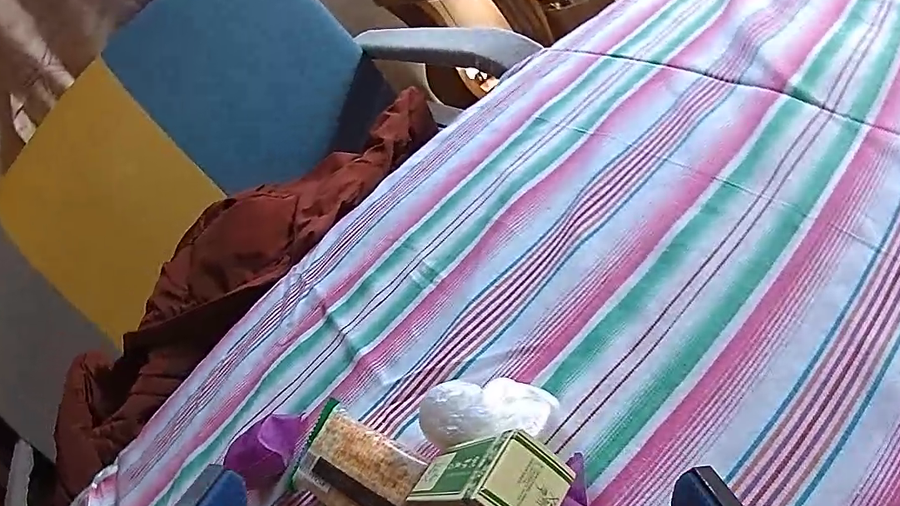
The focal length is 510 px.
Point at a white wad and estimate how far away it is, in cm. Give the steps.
Location: (484, 411)
Edges: (417, 420), (557, 400)
Apparent size = √((557 − 417)² + (420 − 400)²) = 141 px
Actual size ≈ 6.4 cm
Depth = focal length × actual size / apparent size = 510 × 6.4 / 141 = 23.1 cm
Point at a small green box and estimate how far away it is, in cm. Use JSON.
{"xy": [494, 484], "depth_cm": 16.2}
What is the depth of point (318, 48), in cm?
83.2
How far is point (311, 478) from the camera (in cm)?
26.8
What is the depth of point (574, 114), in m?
0.38
